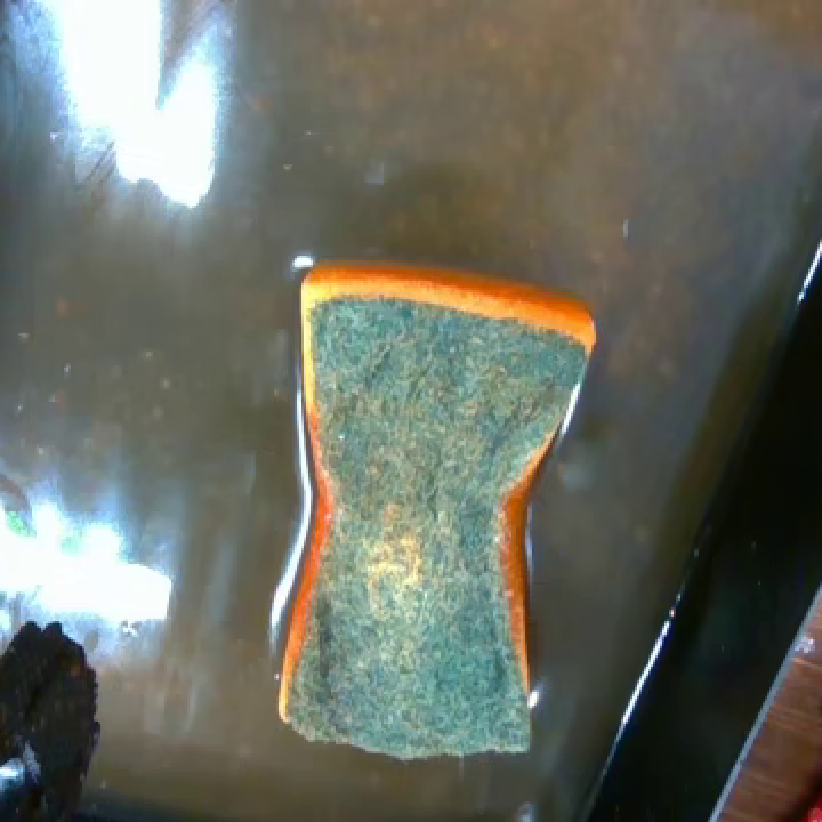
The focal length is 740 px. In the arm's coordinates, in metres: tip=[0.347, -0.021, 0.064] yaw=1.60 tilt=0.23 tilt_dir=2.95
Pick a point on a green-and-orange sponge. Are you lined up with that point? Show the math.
Green-and-orange sponge: pixel (421, 537)
Where the gripper would land: (443, 537)
Gap right in the picture ≈ -0.004 m
Gap up in the picture ≈ 0.000 m
Picture right, in the arm's axes = (cos(yaw), sin(yaw)) = (cos(1.60), sin(1.60)) = (-0.029, 1.000)
Picture up, in the arm's axes = (-sin(yaw), cos(yaw)) = (-1.000, -0.029)
Move = gap right × picture right + gap up × picture up = -0.004 × (-0.029, 1.000) + 0.000 × (-1.000, -0.029) = (0.000, -0.004) m
New position = tip + move = (0.347, -0.021) + (0.000, -0.004) = (0.347, -0.025) m
Length of the move = √(0.000² + (-0.004)²) = 0.004 m
Lined up (within 0.02 m)? 0.004 < 0.02, so yes
